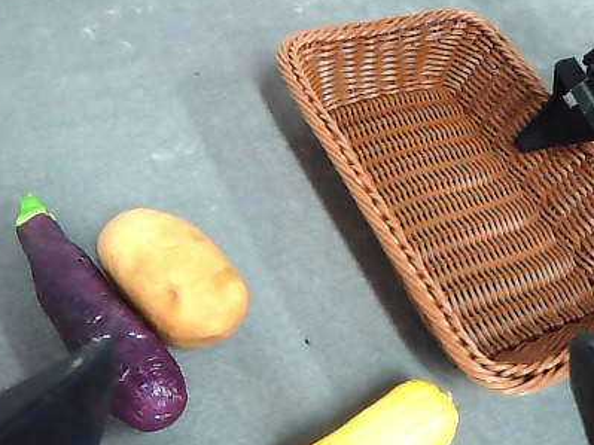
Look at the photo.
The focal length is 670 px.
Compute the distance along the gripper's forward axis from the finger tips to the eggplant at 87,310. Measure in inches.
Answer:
8.1 in ahead.
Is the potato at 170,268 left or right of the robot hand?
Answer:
Should be left.
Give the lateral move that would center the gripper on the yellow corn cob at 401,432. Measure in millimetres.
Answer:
29 mm right, approximately.
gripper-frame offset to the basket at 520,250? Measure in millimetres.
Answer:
Measured from the fingertips in gripper coordinates, the basket at 520,250 lies 127 mm right, 120 mm down and 338 mm forward.
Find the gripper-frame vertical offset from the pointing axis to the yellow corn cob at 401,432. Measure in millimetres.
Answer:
The gripper should go 155 mm down.
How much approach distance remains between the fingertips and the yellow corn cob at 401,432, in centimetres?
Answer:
Still 17.8 cm.
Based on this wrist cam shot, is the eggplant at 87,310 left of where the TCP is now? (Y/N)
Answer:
Y
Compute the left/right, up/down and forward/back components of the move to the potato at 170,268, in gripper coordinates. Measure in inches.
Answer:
Move the gripper 3.7 in left, 3.1 in down and 8.6 in forward.
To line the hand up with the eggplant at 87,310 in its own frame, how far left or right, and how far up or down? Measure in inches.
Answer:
Go 5.4 in left and 3.9 in down.
